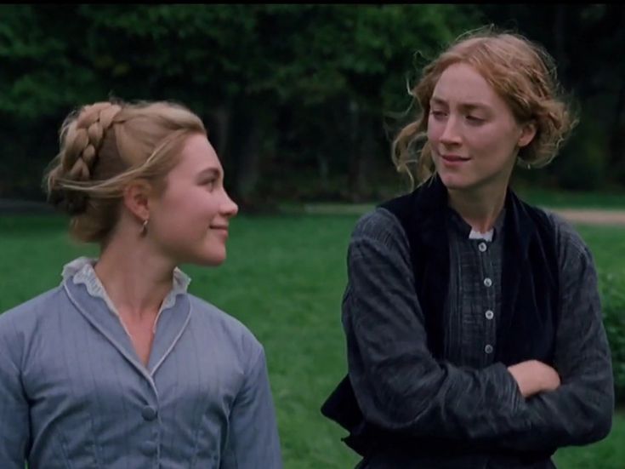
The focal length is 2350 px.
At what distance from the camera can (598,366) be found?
196 inches

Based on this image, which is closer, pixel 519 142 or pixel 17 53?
pixel 519 142

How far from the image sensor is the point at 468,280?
4911 mm

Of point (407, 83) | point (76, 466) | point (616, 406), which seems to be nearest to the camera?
point (76, 466)

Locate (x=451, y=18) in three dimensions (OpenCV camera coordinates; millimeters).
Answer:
(2756, -4295, 46818)

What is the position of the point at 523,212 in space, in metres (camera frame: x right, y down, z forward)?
(0.45, -0.05, 5.06)

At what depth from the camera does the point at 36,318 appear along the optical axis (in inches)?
175

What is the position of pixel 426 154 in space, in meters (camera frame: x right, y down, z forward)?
(0.25, -0.18, 5.20)

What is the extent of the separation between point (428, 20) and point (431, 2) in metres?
1.03

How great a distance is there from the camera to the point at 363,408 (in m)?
4.81

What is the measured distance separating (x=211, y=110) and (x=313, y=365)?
30193mm

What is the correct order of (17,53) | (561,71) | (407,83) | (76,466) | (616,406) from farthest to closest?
1. (561,71)
2. (17,53)
3. (616,406)
4. (407,83)
5. (76,466)

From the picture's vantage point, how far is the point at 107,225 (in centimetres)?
454

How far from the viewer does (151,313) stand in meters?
4.53

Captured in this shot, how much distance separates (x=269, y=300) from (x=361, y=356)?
560 inches

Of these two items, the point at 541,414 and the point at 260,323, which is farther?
the point at 260,323

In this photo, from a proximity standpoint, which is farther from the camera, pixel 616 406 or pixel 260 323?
pixel 260 323

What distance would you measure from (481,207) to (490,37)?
366 mm

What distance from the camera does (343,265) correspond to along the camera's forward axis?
78.3 feet

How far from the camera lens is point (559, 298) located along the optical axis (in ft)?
16.3

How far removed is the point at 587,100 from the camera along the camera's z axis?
7125cm

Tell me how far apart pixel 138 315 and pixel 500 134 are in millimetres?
879

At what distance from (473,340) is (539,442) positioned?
25 cm
